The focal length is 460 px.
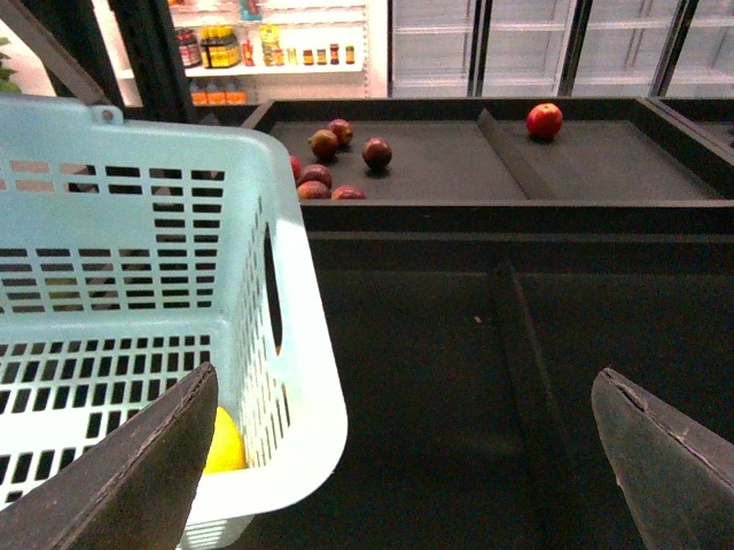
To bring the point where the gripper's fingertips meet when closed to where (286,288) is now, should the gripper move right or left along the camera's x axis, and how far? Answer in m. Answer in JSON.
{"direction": "left", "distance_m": 0.052}

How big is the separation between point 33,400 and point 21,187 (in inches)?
6.57

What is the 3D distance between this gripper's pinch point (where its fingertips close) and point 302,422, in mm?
103

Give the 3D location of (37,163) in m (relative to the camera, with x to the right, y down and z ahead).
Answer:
(-0.233, -0.083, 0.319)

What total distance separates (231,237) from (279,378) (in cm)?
16.8

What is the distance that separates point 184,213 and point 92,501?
329 millimetres

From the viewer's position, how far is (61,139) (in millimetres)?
309

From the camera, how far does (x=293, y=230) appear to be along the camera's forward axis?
0.275m

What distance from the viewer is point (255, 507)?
0.158 meters

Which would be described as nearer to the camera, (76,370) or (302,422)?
(302,422)

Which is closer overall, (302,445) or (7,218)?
(302,445)

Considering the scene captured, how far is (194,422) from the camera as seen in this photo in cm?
8.7

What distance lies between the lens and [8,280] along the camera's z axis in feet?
1.187

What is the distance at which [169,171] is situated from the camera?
36.4 centimetres

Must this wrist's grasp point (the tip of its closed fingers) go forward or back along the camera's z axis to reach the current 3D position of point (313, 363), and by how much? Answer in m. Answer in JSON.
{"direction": "forward", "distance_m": 0.113}

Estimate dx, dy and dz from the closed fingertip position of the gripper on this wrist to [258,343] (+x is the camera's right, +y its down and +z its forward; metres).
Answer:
(-0.079, 0.018, 0.198)

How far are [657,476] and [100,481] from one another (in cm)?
9.2

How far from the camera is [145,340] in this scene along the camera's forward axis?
0.418m

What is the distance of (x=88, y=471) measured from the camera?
68mm

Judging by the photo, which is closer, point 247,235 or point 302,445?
point 302,445

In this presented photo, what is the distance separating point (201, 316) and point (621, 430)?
0.393 metres

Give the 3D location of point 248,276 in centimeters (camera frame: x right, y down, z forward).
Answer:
(-9.0, -0.3, 34.7)

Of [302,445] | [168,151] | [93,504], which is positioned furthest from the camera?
[168,151]

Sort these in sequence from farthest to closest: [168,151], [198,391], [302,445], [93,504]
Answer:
1. [168,151]
2. [302,445]
3. [198,391]
4. [93,504]

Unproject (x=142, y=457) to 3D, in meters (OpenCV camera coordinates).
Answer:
(-0.036, 0.028, 0.072)

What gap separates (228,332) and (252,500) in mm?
275

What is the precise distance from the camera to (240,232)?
37.0cm
